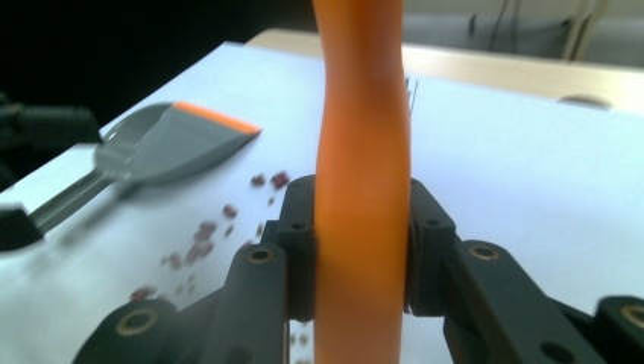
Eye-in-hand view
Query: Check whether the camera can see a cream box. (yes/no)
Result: No
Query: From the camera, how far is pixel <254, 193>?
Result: 32.3 cm
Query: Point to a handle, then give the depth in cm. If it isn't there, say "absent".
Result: <363, 175>, 7.6 cm
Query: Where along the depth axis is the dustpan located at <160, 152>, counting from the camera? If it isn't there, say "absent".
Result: 40.9 cm
